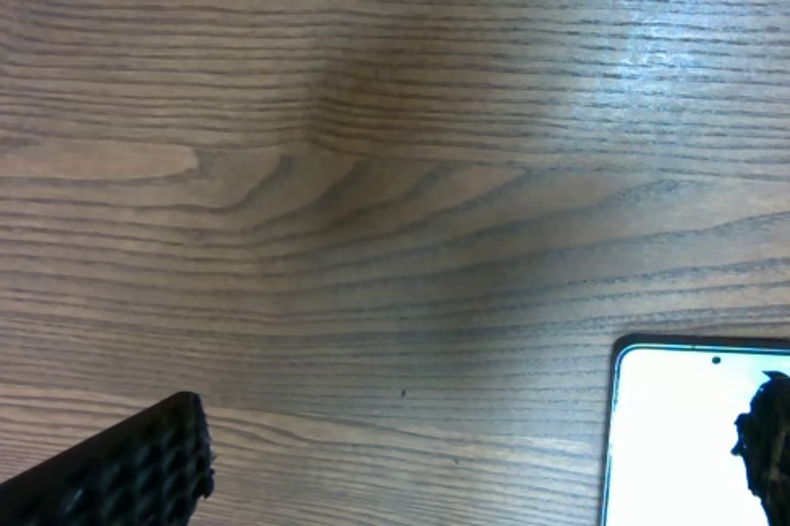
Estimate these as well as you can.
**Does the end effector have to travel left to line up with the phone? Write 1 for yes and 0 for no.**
0

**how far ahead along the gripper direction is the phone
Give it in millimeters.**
94

